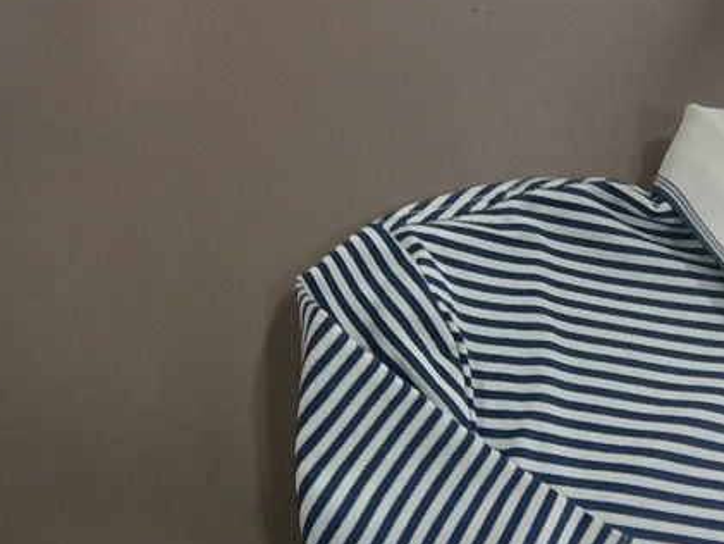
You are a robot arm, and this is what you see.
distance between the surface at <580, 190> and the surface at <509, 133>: 4 centimeters
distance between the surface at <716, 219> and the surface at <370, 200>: 13 centimeters
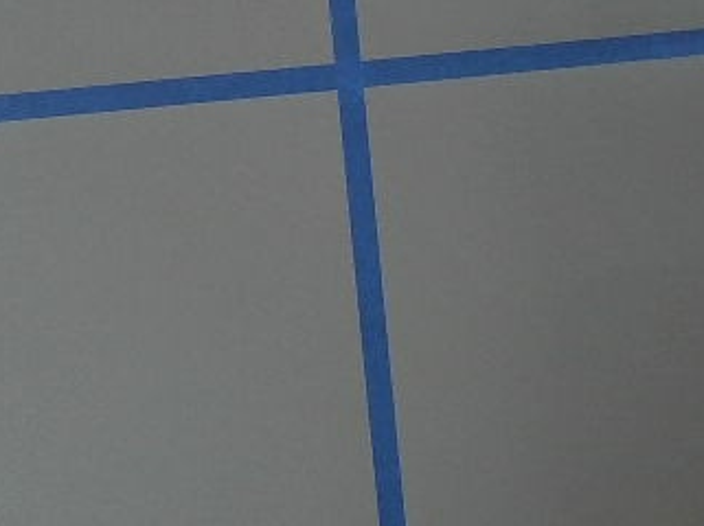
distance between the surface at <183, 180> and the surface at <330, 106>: 6 centimeters
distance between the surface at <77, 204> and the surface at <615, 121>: 20 centimeters
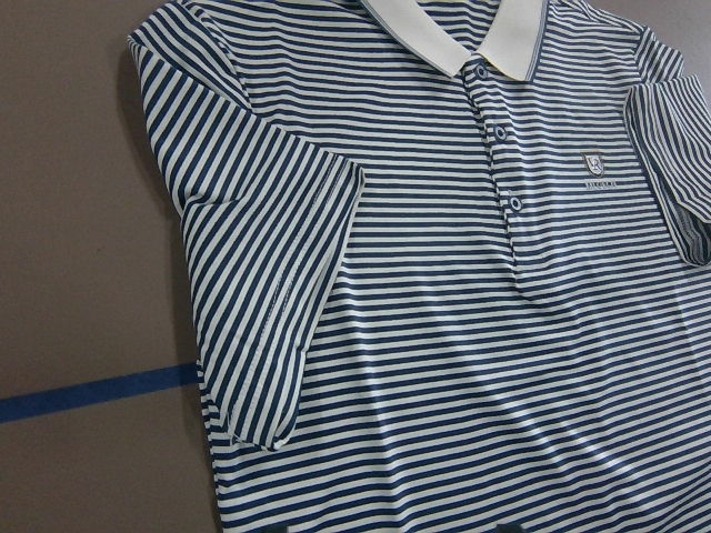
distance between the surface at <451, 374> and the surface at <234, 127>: 19 centimeters
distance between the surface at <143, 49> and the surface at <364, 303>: 18 centimeters
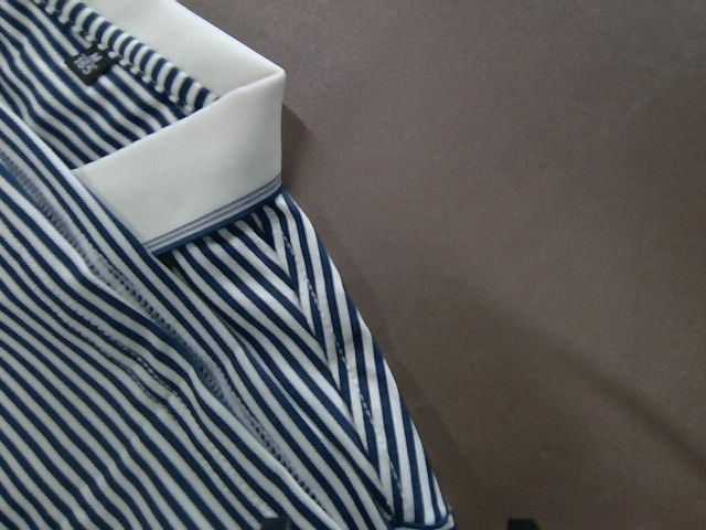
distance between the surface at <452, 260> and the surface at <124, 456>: 13 centimeters
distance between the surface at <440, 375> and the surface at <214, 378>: 7 centimeters
